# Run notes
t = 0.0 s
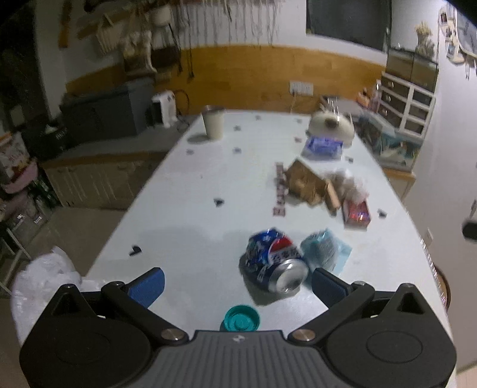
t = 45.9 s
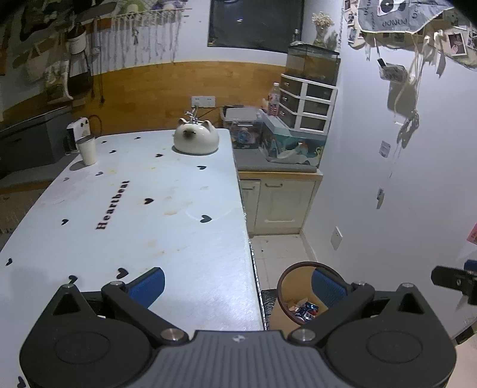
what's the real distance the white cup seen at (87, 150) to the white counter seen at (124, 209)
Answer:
About 15.3 inches.
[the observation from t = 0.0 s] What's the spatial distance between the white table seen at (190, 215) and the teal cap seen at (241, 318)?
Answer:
About 10.0 inches.
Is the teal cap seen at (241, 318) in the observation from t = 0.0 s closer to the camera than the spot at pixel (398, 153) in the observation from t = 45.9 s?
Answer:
Yes.
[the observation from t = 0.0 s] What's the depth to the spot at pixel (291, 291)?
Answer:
About 13.4 inches.
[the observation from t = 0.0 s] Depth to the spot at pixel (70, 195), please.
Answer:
About 62.7 inches.
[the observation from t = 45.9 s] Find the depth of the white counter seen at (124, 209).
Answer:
About 20.6 inches.
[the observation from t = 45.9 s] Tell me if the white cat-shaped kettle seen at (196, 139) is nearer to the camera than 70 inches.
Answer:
Yes.
